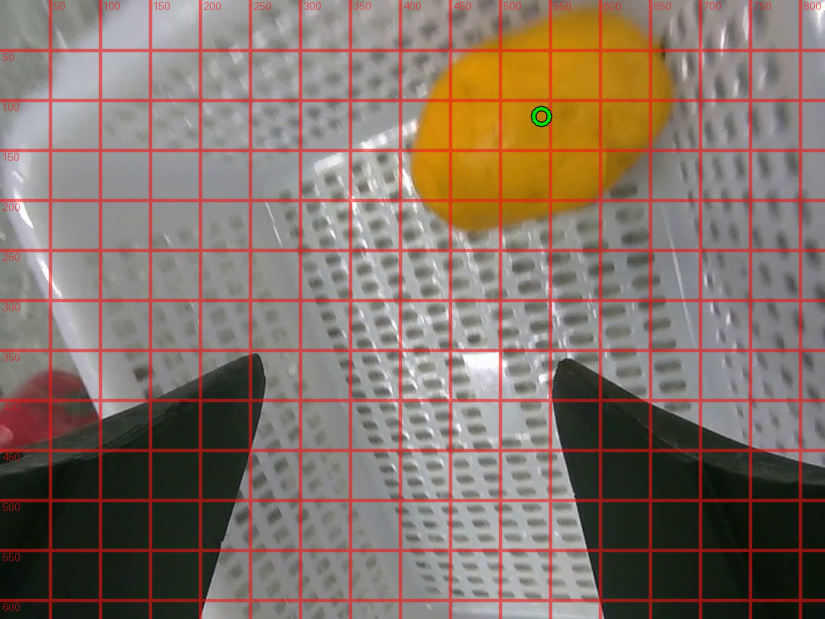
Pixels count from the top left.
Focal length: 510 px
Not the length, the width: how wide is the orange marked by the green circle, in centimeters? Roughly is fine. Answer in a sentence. The real width of the orange marked by the green circle is roughly 6 centimeters.
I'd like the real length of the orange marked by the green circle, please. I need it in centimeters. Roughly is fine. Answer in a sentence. Physically, the orange marked by the green circle is about 9 centimeters in length.
